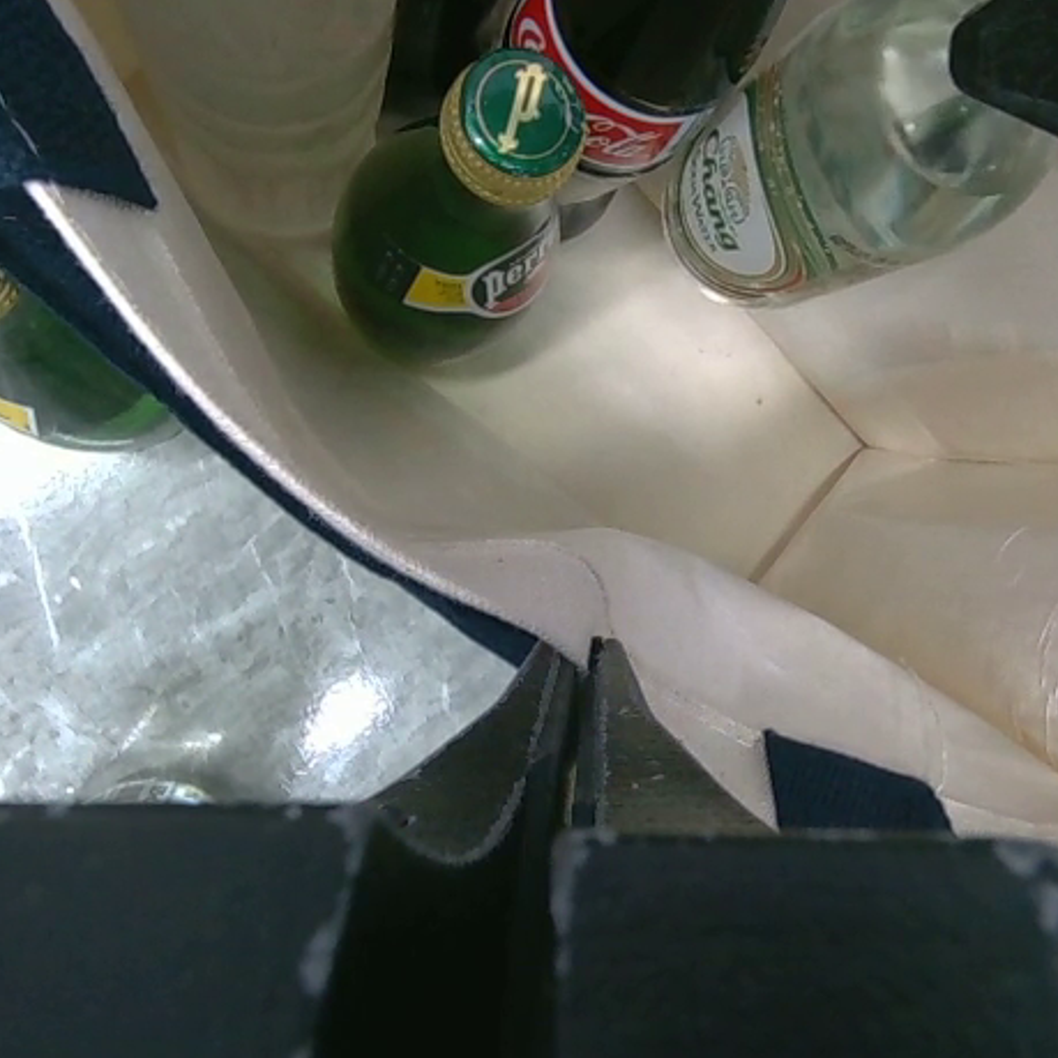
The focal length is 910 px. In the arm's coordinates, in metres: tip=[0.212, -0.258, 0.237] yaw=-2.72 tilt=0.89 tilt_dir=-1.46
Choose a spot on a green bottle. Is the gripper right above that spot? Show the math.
Green bottle: pixel (446, 220)
Going straight down, the gripper lands at: (418, 564)
Gap right in the image ≈ -0.011 m, ignoring height (the point only appears right of the landing spot because of the viewpoint)
Gap up in the image ≈ 0.092 m
Image right, in the arm's axes = (cos(yaw), sin(yaw)) = (cos(-2.72), sin(-2.72)) = (-0.912, -0.409)
Image up, in the arm's axes = (-sin(yaw), cos(yaw)) = (0.409, -0.912)
Move = gap right · image right + gap up · image up = -0.011 · (-0.912, -0.409) + 0.092 · (0.409, -0.912) = (0.048, -0.079) m
Goal = tip + move = (0.212, -0.258) + (0.048, -0.079) = (0.260, -0.337) m
Distance to move = √(0.048² + (-0.079)²) = 0.092 m
Lined up (within 0.02 m)? 0.092 ≥ 0.02, so no
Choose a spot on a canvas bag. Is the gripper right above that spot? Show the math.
Canvas bag: pixel (987, 524)
Going straight down, the gripper lands at: (418, 564)
Gap right in the image ≈ 0.150 m
Gap up in the image ≈ 0.020 m
Image right, in the arm's axes = (cos(yaw), sin(yaw)) = (cos(-2.72), sin(-2.72)) = (-0.912, -0.409)
Image up, in the arm's axes = (-sin(yaw), cos(yaw)) = (0.409, -0.912)
Move = gap right · image right + gap up · image up = 0.150 · (-0.912, -0.409) + 0.020 · (0.409, -0.912) = (-0.129, -0.080) m
Goal = tip + move = (0.212, -0.258) + (-0.129, -0.080) = (0.083, -0.338) m
Distance to move = √((-0.129)² + (-0.080)²) = 0.152 m
Lined up (within 0.02 m)? 0.152 ≥ 0.02, so no
